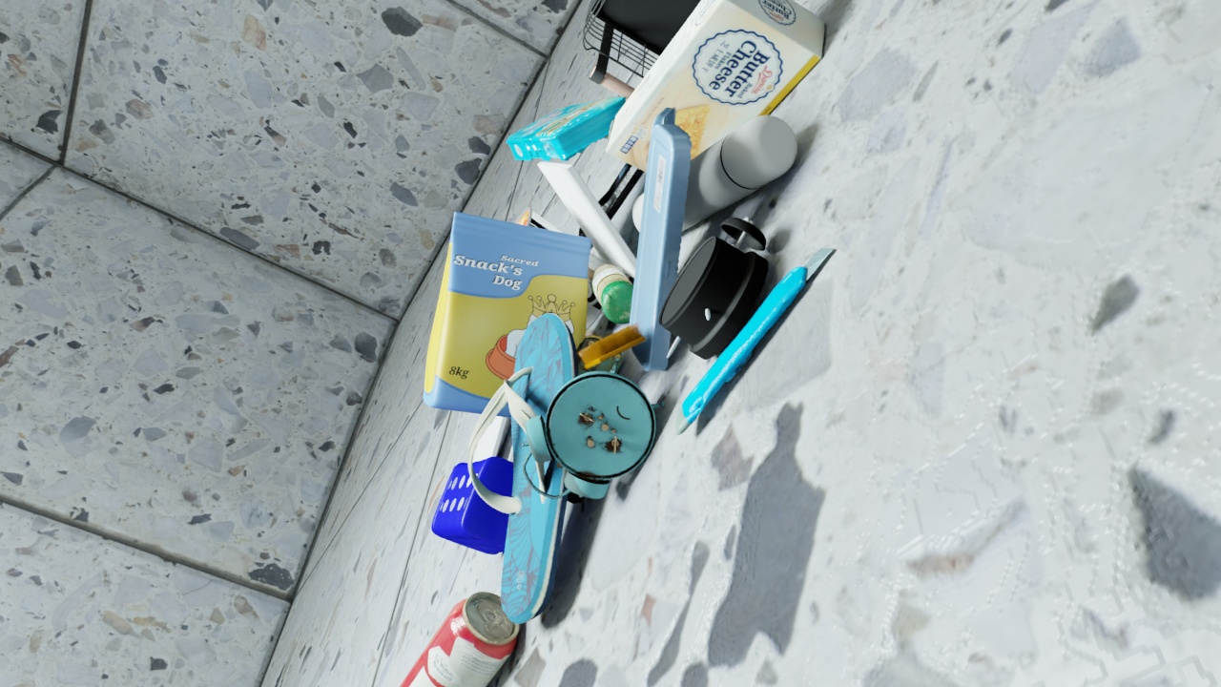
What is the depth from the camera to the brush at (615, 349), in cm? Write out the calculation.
Edge pixels: (580, 362), (639, 330)
Real size across the view ≈ 5.9 cm
Size in the image = √((639 - 580)² + (362 - 330)²) = 67 px
Focal length ≈ 880 px
Depth = focal length · real size / size in the image = 880 · 5.9 / 67 = 77.5 cm
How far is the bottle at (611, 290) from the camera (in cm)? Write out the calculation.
Edge pixels: (612, 264), (612, 323)
Real size across the view ≈ 6.1 cm
Size in the image = 323 - 264 = 59 px
Depth = focal length · real size / size in the image = 880 · 6.1 / 59 = 91.0 cm
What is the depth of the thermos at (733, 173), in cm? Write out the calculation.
Edge pixels: (685, 204), (796, 139)
Real size across the view ≈ 11.4 cm
Size in the image = √((796 - 685)² + (204 - 139)²) = 129 px
Depth = focal length · real size / size in the image = 880 · 11.4 / 129 = 77.8 cm
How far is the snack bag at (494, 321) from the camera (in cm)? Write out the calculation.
Edge pixels: (514, 223), (478, 413)
Real size across the view ≈ 20.7 cm
Size in the image = √((514 - 478)² + (413 - 223)²) = 193 px
Depth = focal length · real size / size in the image = 880 · 20.7 / 193 = 94.4 cm
